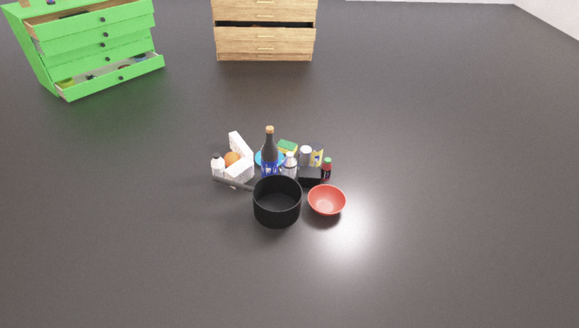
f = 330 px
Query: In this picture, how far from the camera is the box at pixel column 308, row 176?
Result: 1.45 metres.
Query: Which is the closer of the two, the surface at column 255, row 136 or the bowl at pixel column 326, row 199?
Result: The bowl at pixel column 326, row 199.
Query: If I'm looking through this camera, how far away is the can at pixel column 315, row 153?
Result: 1.52 metres.
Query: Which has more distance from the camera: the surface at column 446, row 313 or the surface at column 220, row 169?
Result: The surface at column 220, row 169.
